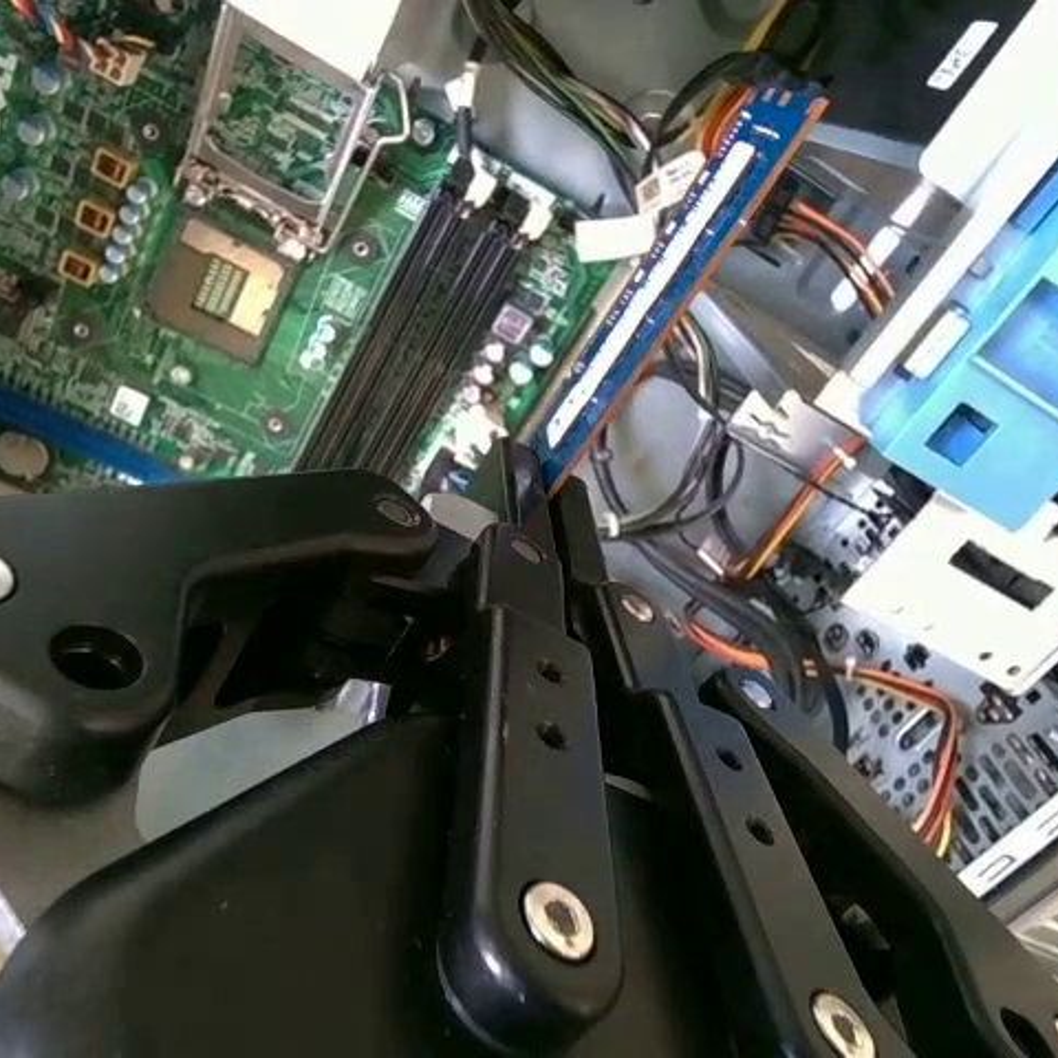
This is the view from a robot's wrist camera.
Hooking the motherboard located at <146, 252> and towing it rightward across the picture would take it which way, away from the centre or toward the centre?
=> toward the centre
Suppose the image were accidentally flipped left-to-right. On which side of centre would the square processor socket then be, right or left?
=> right
